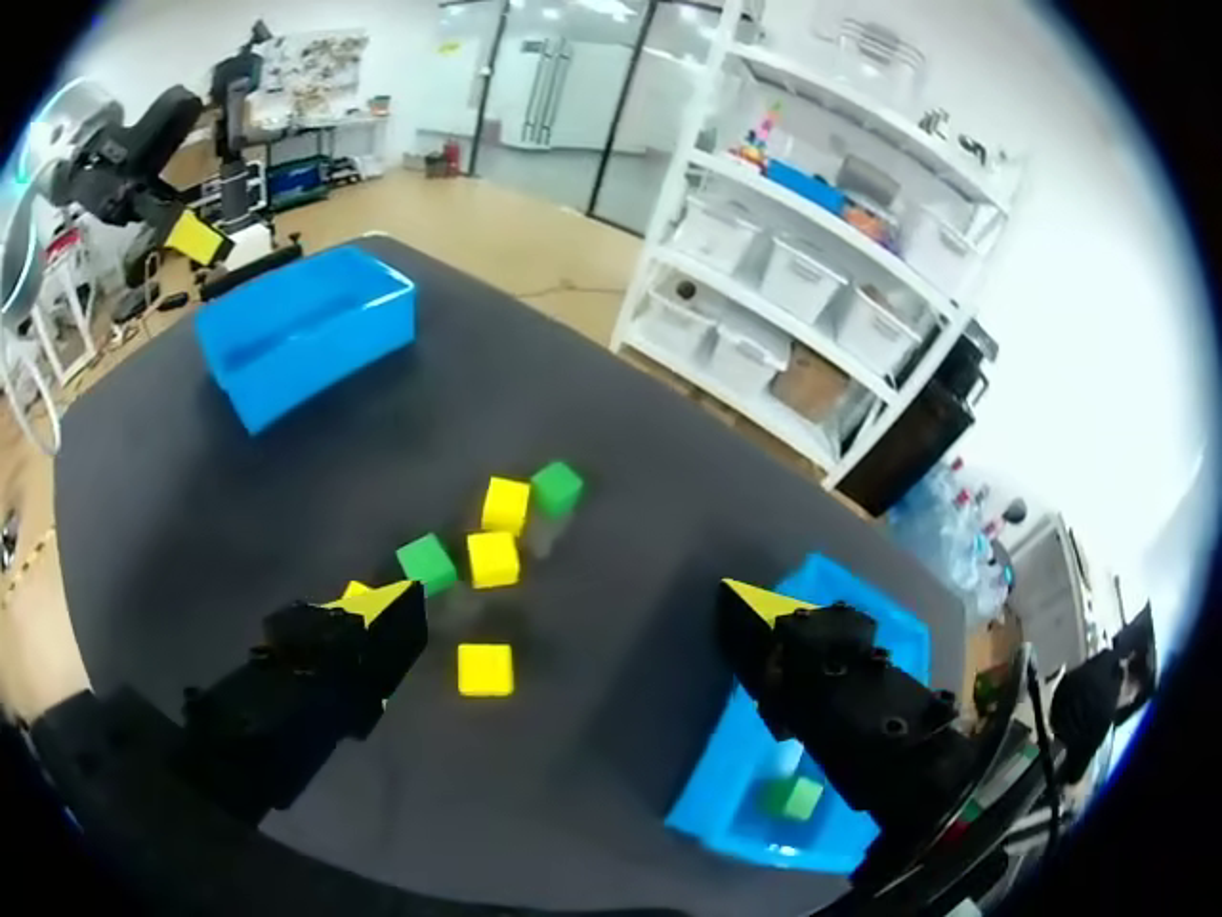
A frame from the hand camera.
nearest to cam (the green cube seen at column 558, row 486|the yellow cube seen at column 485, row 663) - The yellow cube
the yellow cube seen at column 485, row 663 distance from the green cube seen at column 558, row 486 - 6 inches
